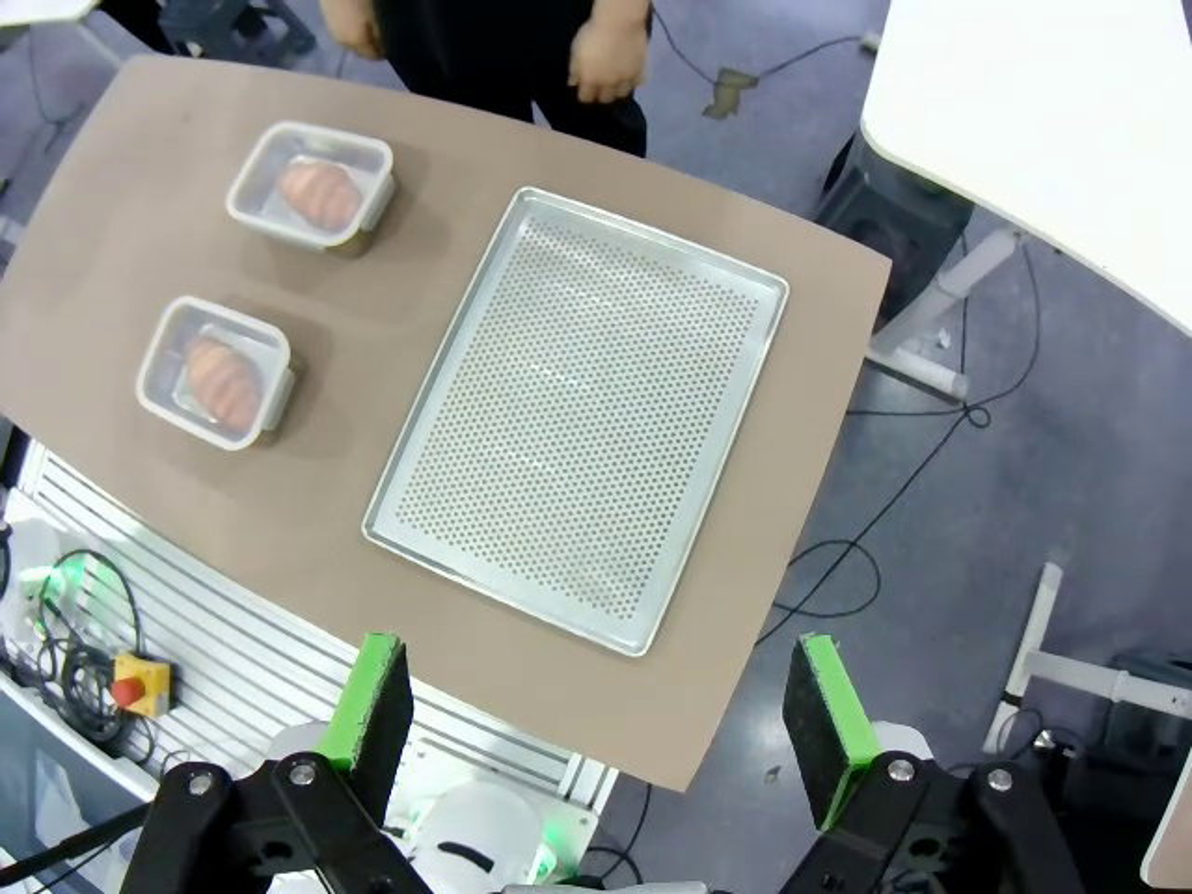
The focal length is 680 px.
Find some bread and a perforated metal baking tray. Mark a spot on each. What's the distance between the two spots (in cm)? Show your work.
Bread: at (321, 190), depth ≈ 71.3 cm
Perforated metal baking tray: at (552, 474), depth ≈ 65.6 cm
Gap across the image ≈ 43.7 cm
Depth gap = 71.3 − 65.6 = 5.7 cm
Total distance = √(gap across the image² + depth gap²) = √(43.7² + 5.7²) = 44.1 cm
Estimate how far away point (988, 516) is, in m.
1.491
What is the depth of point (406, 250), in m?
0.696
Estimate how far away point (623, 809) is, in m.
1.446
